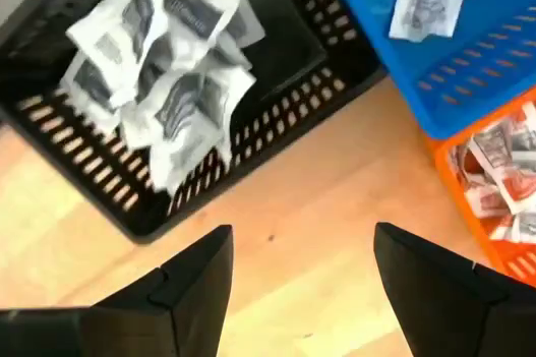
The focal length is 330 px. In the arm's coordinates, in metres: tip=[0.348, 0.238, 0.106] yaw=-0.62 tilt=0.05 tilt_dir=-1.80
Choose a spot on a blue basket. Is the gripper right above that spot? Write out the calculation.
Blue basket: pixel (433, 70)
Where the gripper would land: (284, 142)
Gap right in the image ≈ 0.083 m
Gap up in the image ≈ 0.044 m
Image right, in the arm's axes = (cos(yaw), sin(yaw)) = (cos(-0.62), sin(-0.62)) = (0.814, -0.581)
Image up, in the arm's axes = (-sin(yaw), cos(yaw)) = (0.581, 0.814)
Move = gap right · image right + gap up · image up = 0.083 · (0.814, -0.581) + 0.044 · (0.581, 0.814) = (0.093, -0.012) m
Target = tip + move = (0.348, 0.238) + (0.093, -0.012) = (0.441, 0.226) m
Length of the move = √(0.093² + (-0.012)²) = 0.094 m
Lined up (within 0.02 m)? 0.094 ≥ 0.02, so no
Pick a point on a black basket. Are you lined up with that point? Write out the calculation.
Black basket: pixel (156, 82)
Where the gripper would land: (284, 142)
Gap right in the image ≈ -0.063 m
Gap up in the image ≈ 0.041 m
Image right, in the arm's axes = (cos(yaw), sin(yaw)) = (cos(-0.62), sin(-0.62)) = (0.814, -0.581)
Image up, in the arm's axes = (-sin(yaw), cos(yaw)) = (0.581, 0.814)
Move = gap right · image right + gap up · image up = -0.063 · (0.814, -0.581) + 0.041 · (0.581, 0.814) = (-0.027, 0.070) m
Target = tip + move = (0.348, 0.238) + (-0.027, 0.070) = (0.321, 0.308) m
Length of the move = √((-0.027)² + 0.070²) = 0.075 m
Lined up (within 0.02 m)? 0.075 ≥ 0.02, so no
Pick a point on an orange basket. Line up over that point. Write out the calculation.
Orange basket: pixel (528, 184)
Where the gripper would land: (284, 142)
Gap right in the image ≈ 0.142 m
Gap up in the image ≈ -0.018 m
Image right, in the arm's axes = (cos(yaw), sin(yaw)) = (cos(-0.62), sin(-0.62)) = (0.814, -0.581)
Image up, in the arm's axes = (-sin(yaw), cos(yaw)) = (0.581, 0.814)
Move = gap right · image right + gap up · image up = 0.142 · (0.814, -0.581) + (-0.018) · (0.581, 0.814) = (0.105, -0.097) m
Target = tip + move = (0.348, 0.238) + (0.105, -0.097) = (0.453, 0.141) m
Length of the move = √(0.105² + (-0.097)²) = 0.143 m
Lined up to begin with (within 0.02 m)? 0.143 ≥ 0.02, so no
